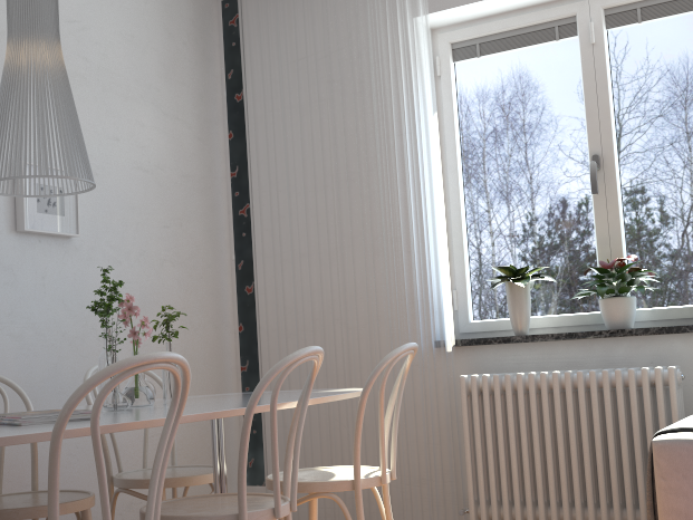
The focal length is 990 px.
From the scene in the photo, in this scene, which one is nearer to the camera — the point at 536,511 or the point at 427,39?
the point at 536,511

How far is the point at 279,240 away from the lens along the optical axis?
4840 mm

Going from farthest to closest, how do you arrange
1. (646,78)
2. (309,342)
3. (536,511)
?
(309,342) → (646,78) → (536,511)

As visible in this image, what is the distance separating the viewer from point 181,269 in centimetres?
468

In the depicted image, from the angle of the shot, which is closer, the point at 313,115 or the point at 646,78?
the point at 646,78

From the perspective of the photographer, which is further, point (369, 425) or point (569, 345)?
point (369, 425)

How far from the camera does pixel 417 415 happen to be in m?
4.45

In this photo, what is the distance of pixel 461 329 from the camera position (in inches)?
185

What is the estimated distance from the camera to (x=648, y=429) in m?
3.87

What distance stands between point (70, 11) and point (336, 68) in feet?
4.20

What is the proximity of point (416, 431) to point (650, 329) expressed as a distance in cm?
110

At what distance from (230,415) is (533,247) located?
2.46 metres

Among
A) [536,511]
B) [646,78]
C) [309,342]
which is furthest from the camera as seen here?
[309,342]

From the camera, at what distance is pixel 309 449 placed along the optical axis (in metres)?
4.72

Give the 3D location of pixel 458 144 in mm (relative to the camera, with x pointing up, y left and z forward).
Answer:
(551, -530, 4775)

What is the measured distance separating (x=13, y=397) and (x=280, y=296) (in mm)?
1541

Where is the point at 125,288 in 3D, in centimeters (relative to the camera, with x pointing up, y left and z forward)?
(-13, 97, 431)

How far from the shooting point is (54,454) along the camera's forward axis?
1.86m

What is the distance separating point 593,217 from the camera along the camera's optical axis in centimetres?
449

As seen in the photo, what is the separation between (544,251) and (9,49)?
277cm

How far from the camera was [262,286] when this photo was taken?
4.90m

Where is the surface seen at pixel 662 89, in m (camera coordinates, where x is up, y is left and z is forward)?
(0.74, -1.36, 4.39)

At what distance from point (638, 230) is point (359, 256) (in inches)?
48.7
